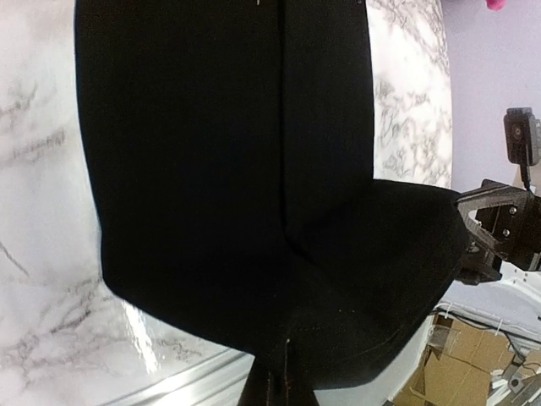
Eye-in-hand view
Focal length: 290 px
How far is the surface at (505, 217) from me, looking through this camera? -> The camera is 8 inches from the surface at (505, 217).
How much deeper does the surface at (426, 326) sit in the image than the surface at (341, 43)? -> The surface at (426, 326) sits 17 inches further back.
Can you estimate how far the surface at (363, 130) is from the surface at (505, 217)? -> Somewhere around 6 inches.
